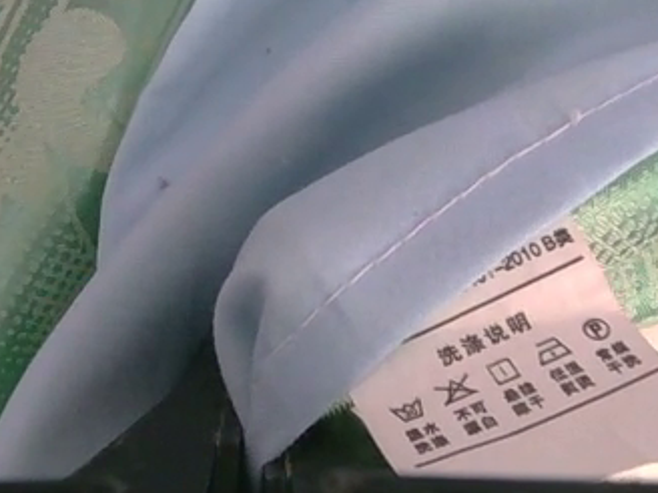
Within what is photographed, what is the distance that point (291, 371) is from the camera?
0.101 meters

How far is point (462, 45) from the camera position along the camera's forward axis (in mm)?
150

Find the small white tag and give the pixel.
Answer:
(546, 375)

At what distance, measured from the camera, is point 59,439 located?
0.396 ft

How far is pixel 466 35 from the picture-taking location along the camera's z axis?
0.150m

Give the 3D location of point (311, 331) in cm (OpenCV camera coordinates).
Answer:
(-0.2, 1.0, 10.3)

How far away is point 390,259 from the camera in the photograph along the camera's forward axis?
10.8 cm

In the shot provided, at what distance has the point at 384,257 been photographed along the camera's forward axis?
107 mm

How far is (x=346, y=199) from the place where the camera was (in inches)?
4.36

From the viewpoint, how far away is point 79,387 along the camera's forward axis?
4.79 inches

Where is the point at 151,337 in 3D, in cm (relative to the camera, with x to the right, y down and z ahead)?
(-2.6, 1.3, 12.5)
